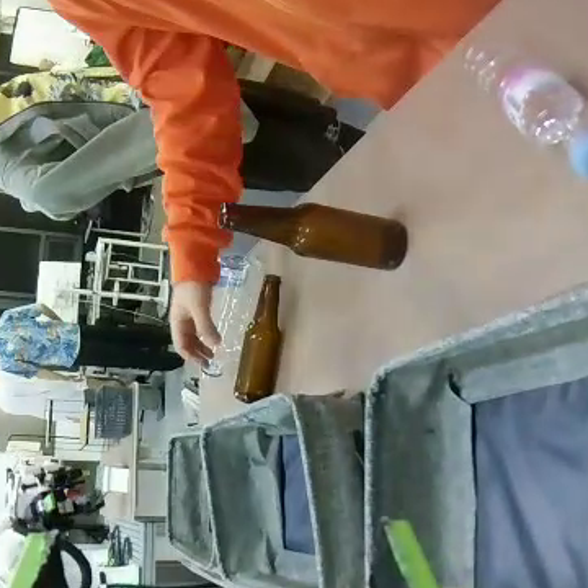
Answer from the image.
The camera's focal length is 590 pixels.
### how wide would u say the brown bottle at (314, 229) is
Options: 0.053 m | 0.037 m
0.053 m

### depth from camera for the small labelled plastic bottle at (543, 105)
Options: 0.342 m | 0.200 m
0.342 m

